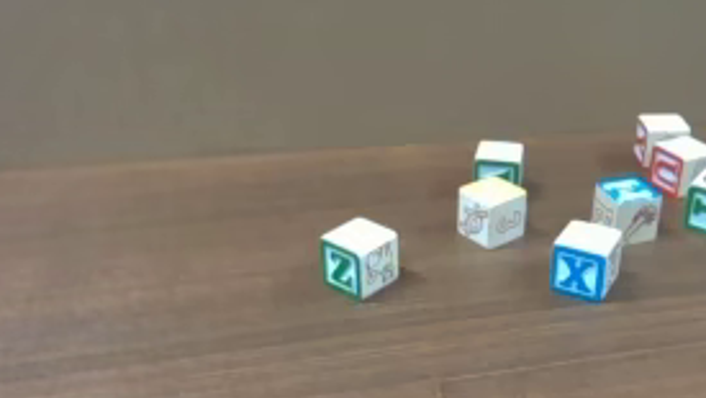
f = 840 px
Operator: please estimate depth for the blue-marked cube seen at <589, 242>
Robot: It's roughly 44.6 centimetres from the lens.
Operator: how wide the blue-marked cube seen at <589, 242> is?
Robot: About 3.5 centimetres.
